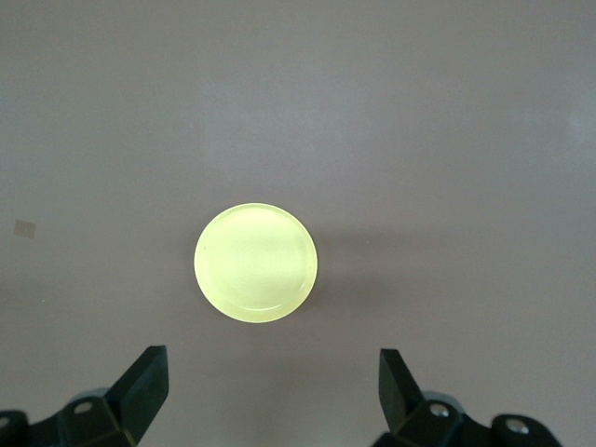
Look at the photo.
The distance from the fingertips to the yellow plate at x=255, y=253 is 39.5 centimeters.
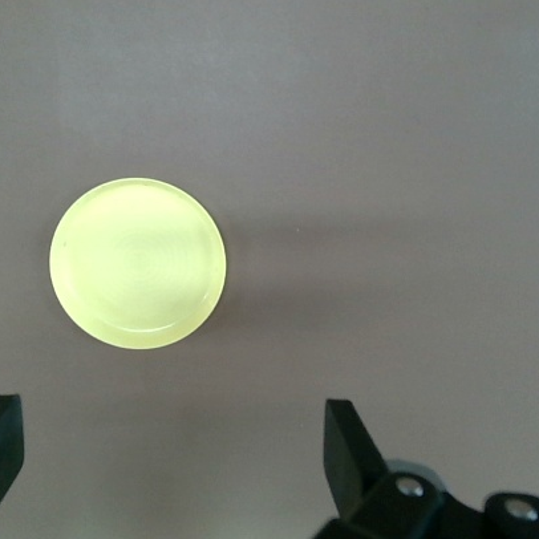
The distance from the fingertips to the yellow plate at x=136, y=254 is 39.5 centimeters.
